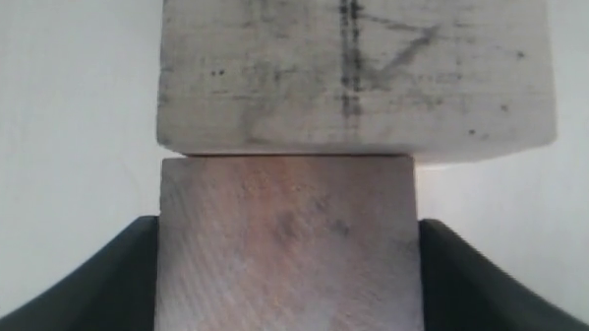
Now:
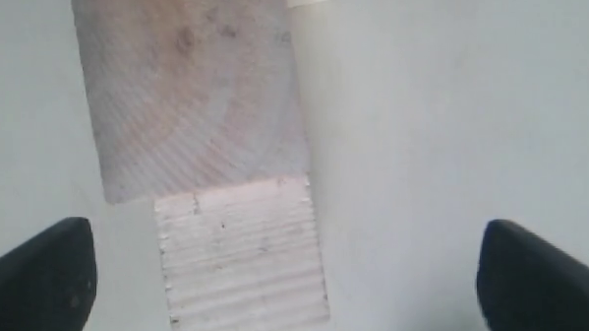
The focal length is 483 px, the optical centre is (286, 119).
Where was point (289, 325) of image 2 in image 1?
out of view
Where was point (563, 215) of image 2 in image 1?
out of view
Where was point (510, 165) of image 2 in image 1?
out of view
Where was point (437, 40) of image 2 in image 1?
[568, 210]
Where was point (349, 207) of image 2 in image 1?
out of view
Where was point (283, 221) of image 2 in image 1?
out of view
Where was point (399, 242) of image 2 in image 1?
out of view
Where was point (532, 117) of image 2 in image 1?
out of view
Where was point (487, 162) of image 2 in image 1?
out of view
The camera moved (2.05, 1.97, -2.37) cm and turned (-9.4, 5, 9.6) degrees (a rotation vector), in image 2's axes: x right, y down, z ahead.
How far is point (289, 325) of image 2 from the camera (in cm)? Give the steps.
Same point in image 1: out of view, so can't triangulate
Depth ≈ 15.2 cm
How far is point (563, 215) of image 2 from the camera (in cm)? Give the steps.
Same point in image 1: out of view, so can't triangulate
Depth ≈ 20.0 cm
